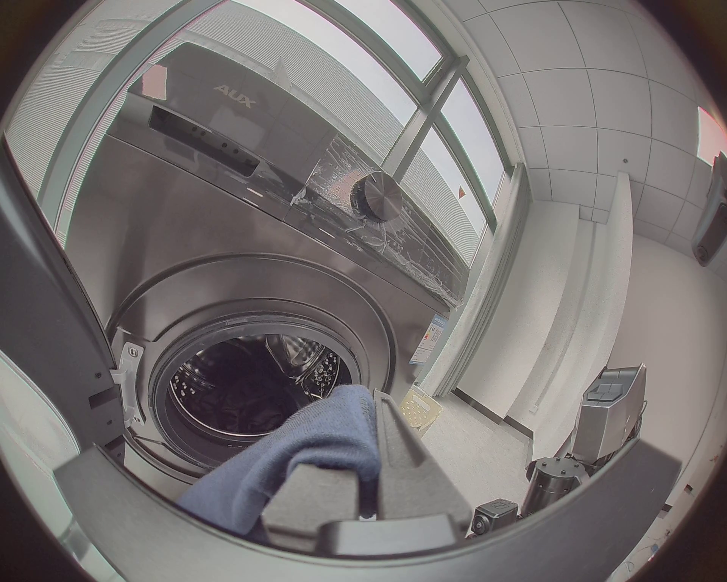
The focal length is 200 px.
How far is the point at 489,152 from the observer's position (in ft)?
5.312

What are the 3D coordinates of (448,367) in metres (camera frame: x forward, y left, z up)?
(1.724, -0.816, -0.739)

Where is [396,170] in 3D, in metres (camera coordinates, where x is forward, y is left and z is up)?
(0.949, -0.178, 0.642)

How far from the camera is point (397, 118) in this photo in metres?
1.015

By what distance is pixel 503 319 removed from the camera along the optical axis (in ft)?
6.683

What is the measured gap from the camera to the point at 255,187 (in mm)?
150

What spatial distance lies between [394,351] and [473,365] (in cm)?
234.0

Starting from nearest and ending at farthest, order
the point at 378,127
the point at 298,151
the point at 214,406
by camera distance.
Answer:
the point at 298,151
the point at 214,406
the point at 378,127

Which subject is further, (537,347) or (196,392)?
(537,347)

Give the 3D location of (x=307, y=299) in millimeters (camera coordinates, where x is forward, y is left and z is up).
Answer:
(223, 65, -11)

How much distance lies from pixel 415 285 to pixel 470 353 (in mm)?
2152

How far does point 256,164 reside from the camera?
0.141 metres

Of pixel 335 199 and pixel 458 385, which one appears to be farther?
pixel 458 385

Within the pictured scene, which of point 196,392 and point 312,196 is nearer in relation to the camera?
point 312,196

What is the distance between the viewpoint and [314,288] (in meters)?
0.223

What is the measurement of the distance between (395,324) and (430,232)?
0.508 ft

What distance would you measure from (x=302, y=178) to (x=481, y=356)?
2584 millimetres

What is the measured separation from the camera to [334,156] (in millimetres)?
179

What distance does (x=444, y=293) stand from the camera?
13.40 inches

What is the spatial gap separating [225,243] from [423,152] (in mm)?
1453

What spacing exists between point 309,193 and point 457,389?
2.653 metres

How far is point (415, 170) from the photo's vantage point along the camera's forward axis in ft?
3.814

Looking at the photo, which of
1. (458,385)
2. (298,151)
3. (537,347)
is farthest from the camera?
(458,385)
